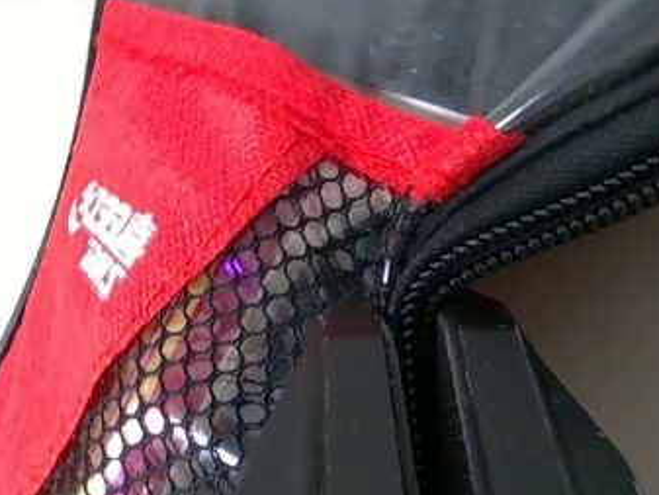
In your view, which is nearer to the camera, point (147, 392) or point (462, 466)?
point (462, 466)

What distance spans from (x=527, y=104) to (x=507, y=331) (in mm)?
25

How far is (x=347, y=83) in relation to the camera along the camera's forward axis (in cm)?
11.0

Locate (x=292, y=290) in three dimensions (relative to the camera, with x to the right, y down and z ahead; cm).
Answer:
(-0.5, 0.6, 10.0)

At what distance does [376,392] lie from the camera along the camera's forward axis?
72 mm

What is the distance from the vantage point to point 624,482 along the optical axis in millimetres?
64

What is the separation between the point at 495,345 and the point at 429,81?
0.137 feet

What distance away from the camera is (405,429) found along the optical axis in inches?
2.75

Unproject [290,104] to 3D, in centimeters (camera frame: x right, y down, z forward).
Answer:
(-0.5, -2.0, 10.8)

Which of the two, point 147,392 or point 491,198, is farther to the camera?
point 147,392

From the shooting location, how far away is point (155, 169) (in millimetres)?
123

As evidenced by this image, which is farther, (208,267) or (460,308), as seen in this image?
(208,267)

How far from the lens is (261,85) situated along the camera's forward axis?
11.3cm

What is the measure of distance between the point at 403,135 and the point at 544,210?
22 mm

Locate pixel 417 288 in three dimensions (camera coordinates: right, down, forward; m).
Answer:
(0.010, 0.005, 0.086)

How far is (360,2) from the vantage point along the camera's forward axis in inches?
4.59

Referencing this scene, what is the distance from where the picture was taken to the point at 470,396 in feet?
0.228

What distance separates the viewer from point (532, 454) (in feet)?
0.212

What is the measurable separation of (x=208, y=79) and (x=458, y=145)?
0.167 ft

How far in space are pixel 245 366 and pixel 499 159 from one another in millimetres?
44
